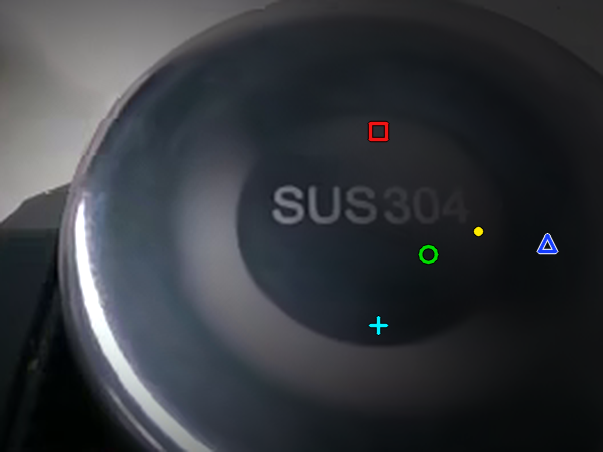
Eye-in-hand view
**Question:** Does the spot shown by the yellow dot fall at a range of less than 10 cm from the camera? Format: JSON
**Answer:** {"value": true}

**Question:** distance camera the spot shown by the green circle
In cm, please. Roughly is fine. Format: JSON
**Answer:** {"value_cm": 7}

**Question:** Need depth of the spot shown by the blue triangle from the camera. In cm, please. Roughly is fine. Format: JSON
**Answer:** {"value_cm": 7}

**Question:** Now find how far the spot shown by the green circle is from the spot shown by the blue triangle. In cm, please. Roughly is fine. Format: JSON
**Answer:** {"value_cm": 1}

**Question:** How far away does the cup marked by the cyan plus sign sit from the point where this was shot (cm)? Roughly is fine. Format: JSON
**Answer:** {"value_cm": 6}

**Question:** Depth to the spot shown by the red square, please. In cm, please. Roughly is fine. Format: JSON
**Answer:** {"value_cm": 7}

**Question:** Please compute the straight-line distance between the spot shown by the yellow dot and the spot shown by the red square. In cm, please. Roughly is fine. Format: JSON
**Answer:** {"value_cm": 1}

